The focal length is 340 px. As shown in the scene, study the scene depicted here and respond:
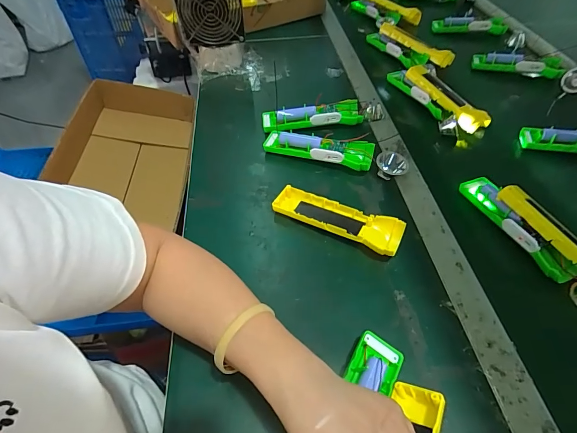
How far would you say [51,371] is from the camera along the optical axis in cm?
18.4

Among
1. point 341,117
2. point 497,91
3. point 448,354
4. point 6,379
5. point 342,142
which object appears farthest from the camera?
point 497,91

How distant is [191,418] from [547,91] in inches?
32.97

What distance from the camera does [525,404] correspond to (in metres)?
0.303

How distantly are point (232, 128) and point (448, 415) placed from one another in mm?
489

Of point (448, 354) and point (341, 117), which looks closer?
point (448, 354)

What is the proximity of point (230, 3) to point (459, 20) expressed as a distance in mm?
544

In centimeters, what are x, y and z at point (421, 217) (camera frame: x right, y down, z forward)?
(17.3, 0.1, 44.1)

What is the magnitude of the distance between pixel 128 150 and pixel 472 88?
0.766 m

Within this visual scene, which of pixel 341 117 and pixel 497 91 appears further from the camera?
pixel 497 91

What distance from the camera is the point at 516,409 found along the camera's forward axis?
30.1cm

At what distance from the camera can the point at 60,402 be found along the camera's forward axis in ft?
0.599

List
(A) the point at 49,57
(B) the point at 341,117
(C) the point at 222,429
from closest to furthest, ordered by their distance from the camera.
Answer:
(C) the point at 222,429 < (B) the point at 341,117 < (A) the point at 49,57

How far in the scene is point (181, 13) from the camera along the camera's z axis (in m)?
0.639

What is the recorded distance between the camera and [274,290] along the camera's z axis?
38.2cm

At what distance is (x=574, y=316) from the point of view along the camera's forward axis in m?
0.630

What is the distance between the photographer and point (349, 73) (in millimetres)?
688

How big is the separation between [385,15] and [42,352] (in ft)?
3.144

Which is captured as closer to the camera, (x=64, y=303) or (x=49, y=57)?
(x=64, y=303)

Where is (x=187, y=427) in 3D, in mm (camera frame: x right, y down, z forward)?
(-89, 188, 301)

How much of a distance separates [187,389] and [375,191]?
333 mm

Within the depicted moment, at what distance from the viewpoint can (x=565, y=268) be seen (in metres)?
0.388

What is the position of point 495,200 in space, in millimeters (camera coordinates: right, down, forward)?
(266, -20, 434)
